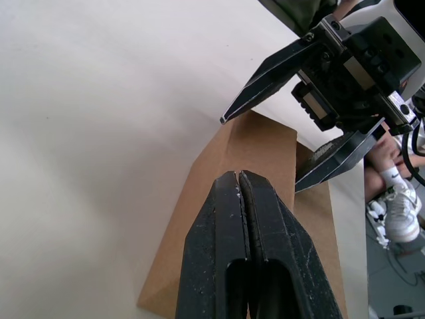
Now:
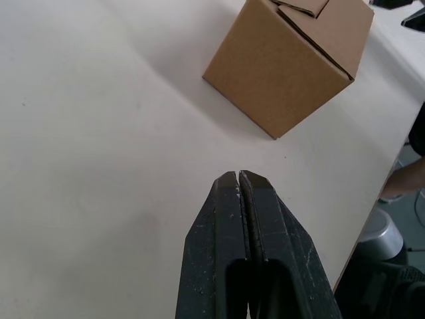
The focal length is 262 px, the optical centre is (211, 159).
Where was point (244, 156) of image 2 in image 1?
out of view
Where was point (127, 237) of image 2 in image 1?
out of view
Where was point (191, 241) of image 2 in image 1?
on the gripper
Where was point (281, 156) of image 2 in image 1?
out of view
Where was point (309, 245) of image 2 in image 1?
on the gripper
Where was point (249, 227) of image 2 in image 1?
on the gripper
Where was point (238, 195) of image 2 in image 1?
on the gripper
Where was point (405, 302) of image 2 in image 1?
out of view
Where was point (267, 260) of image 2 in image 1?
on the gripper
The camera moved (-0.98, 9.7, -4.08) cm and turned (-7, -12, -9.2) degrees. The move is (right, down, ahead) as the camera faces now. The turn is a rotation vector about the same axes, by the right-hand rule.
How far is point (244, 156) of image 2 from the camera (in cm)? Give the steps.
Same point in image 1: out of view, so can't triangulate
Estimated depth ≈ 16.9 cm
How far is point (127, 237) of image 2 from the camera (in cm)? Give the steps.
Same point in image 1: out of view, so can't triangulate
Estimated depth ≈ 11.7 cm
